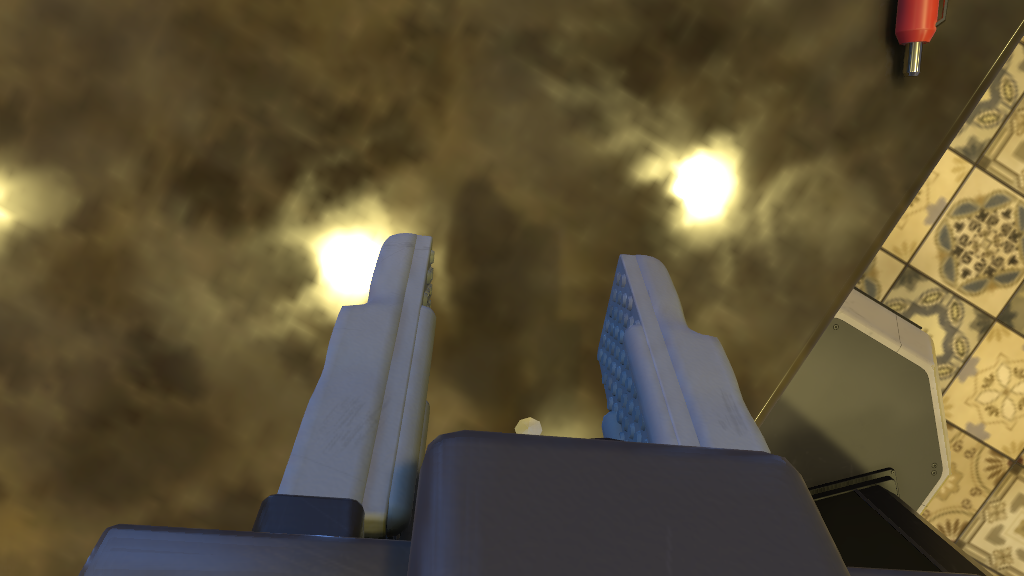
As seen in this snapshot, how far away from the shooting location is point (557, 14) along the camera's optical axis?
0.641 ft

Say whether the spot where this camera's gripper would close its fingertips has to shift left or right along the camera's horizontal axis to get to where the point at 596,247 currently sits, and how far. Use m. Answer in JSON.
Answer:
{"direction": "right", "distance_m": 0.024}

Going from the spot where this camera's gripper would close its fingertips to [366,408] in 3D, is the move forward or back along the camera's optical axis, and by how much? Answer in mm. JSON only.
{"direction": "back", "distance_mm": 58}

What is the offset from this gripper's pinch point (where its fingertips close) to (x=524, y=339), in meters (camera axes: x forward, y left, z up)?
(0.054, -0.002, -0.014)

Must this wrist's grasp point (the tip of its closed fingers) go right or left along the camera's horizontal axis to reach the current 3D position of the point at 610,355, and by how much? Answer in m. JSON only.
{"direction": "right", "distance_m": 0.020}

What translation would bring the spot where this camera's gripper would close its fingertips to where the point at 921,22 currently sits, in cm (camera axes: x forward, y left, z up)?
(3.1, -11.1, 7.5)

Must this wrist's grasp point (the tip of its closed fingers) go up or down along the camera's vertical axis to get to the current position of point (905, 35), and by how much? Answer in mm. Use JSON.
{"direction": "up", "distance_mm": 72}

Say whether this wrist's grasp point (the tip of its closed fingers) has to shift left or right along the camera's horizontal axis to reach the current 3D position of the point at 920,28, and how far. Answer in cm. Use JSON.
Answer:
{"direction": "right", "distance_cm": 11.1}

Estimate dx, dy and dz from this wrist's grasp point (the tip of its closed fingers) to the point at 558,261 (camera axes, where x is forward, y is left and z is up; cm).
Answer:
(5.0, -1.2, 1.0)

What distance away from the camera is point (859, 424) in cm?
100.0

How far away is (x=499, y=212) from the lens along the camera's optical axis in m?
0.205

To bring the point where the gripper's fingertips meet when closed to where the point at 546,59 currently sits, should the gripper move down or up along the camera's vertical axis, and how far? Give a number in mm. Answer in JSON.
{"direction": "up", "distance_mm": 67}

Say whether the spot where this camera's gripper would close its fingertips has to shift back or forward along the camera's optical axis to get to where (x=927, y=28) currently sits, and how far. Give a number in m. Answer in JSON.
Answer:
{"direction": "forward", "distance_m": 0.031}

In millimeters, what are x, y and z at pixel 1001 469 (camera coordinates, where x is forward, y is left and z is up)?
(1293, -916, -340)

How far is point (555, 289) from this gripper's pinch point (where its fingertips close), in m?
0.053

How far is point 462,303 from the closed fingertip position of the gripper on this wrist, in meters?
0.055

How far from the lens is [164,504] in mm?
219

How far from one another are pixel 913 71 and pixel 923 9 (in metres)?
0.016
